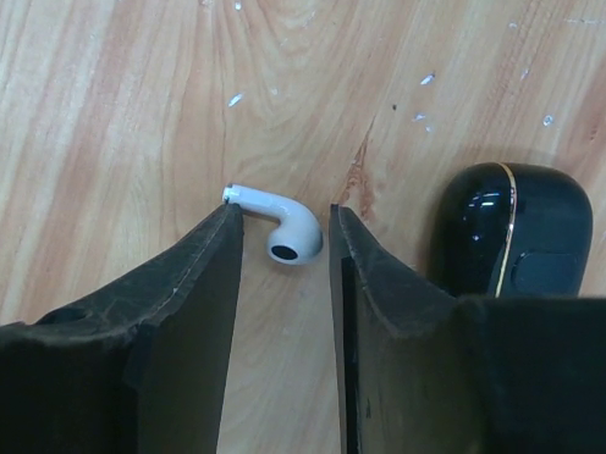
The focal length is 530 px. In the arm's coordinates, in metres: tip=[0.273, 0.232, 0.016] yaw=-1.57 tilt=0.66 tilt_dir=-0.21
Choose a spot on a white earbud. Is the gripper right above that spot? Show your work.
White earbud: pixel (295, 239)
Going straight down, the gripper lands at: (280, 217)
Gap right in the image ≈ 0.004 m
Gap up in the image ≈ -0.007 m
Image right, in the arm's axes = (cos(yaw), sin(yaw)) = (cos(-1.57), sin(-1.57)) = (0.001, -1.000)
Image up, in the arm's axes = (-sin(yaw), cos(yaw)) = (1.000, 0.001)
Move = gap right × image right + gap up × image up = 0.004 × (0.001, -1.000) + (-0.007) × (1.000, 0.001) = (-0.007, -0.004) m
Goal = tip + move = (0.273, 0.232) + (-0.007, -0.004) = (0.266, 0.228) m
Length of the move = √((-0.007)² + (-0.004)²) = 0.008 m
Lined up (within 0.02 m)? 0.008 < 0.02, so yes
